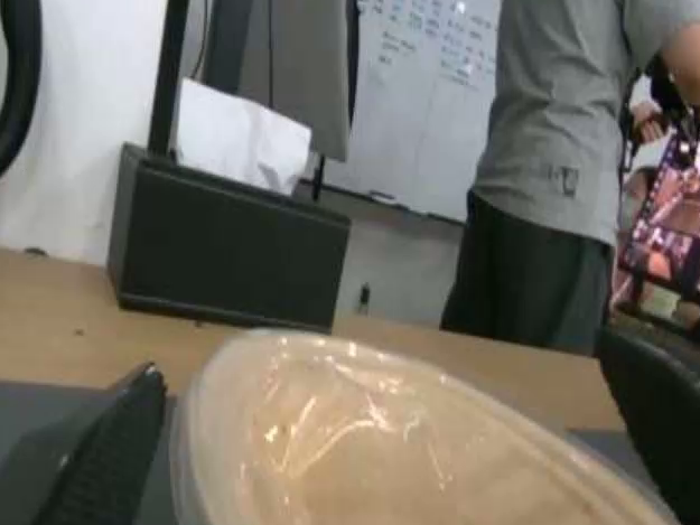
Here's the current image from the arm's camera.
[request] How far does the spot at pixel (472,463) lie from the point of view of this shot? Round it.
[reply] Estimated at 0.22 m.
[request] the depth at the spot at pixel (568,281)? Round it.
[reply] Close to 1.17 m.
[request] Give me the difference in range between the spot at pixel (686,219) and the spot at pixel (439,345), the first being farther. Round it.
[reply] The gap is 0.96 m.
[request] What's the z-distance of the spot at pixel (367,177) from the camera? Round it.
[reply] The depth is 2.69 m.
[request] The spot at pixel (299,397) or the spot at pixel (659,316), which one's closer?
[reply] The spot at pixel (299,397) sits closer.
